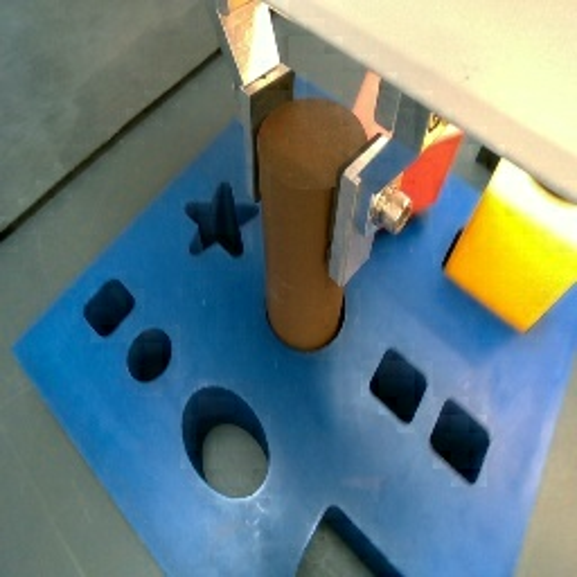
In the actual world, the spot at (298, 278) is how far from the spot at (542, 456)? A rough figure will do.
13cm

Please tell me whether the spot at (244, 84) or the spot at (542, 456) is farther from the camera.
the spot at (542, 456)

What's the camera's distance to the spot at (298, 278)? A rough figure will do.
14cm

